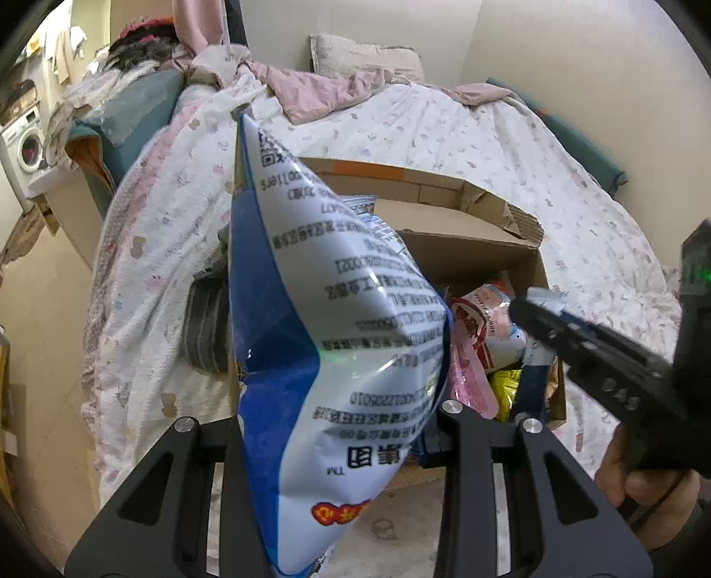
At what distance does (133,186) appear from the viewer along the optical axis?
26.8 centimetres

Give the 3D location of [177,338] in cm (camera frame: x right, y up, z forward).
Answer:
(-18.9, -5.6, 24.1)

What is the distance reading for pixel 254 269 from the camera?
0.061 meters

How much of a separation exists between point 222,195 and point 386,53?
135.0cm

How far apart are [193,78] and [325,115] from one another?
0.375 m

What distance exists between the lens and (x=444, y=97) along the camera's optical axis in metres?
0.796

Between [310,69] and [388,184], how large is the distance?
123.6 centimetres

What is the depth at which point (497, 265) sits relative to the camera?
0.870 ft

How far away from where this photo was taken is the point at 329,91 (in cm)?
63.7

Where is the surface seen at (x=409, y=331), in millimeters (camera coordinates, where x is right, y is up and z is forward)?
(12, -10, 59)

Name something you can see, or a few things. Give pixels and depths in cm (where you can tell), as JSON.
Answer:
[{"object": "pillow", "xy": [365, 58], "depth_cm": 102.4}, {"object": "dark striped cloth", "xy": [205, 329], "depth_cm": 23.1}, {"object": "pink blanket", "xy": [320, 89], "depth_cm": 63.8}, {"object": "washing machine", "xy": [25, 147]}, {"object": "box", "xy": [467, 231], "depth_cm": 23.1}]

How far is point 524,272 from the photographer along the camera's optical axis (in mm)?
255

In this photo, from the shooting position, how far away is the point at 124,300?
0.232 m

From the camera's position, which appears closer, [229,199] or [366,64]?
[229,199]

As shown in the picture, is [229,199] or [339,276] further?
[229,199]

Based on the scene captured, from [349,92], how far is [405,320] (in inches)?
32.52

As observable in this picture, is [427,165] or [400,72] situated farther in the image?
[400,72]

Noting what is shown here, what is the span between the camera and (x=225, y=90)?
41.7 centimetres
